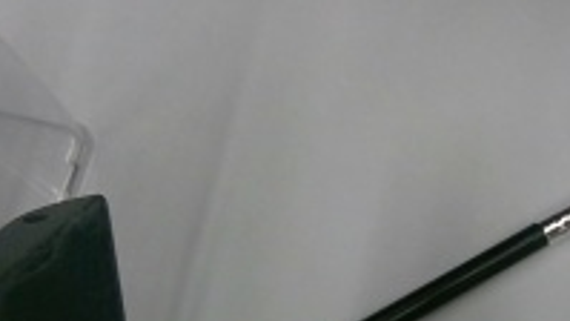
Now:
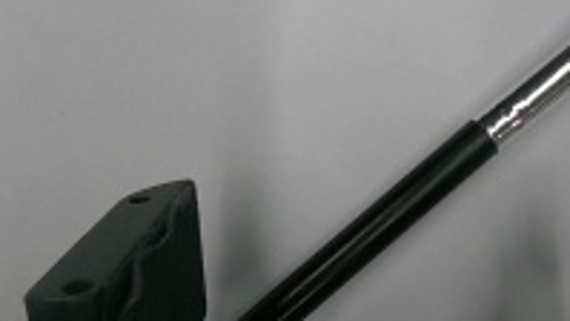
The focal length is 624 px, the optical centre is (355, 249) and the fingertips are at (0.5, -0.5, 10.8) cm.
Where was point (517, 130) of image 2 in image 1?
[563, 233]
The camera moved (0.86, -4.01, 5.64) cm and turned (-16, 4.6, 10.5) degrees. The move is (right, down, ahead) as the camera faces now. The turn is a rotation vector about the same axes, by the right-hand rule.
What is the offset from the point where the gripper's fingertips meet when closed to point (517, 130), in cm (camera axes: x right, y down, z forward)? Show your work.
In image 1: (563, 233)
Lens distortion: small
Without the rotation = (563, 233) rotated by (16, -4.6, -10.5) degrees = (496, 21)
Disparity in y = 21 − 130 = -109 px
Pixels from centre = 21 − 249 = -228 px
Depth = (focal length × move down − pixels from centre × move ahead) / disparity = (624 × (-4.01) − (-228) × 5.64) / (-109) = (-2502.24 − (-1285.92)) / (-109) = -1216.32 / (-109) = 11.2 cm
Right of the camera = (x − centre x) × depth / focal length = (517 − 355) × 11.2 / 624 = 2.9 cm
Down from the camera = (y − centre y) × depth / focal length = (130 − 249) × 11.2 / 624 = -2.1 cm
Offset = (right, down, depth) − fingertips = (2.9, -2.1, 11.2) − (0.5, -0.5, 10.8) = (2.4, -1.6, 0.4) cm
Would closing now pinch that exact spot? maybe
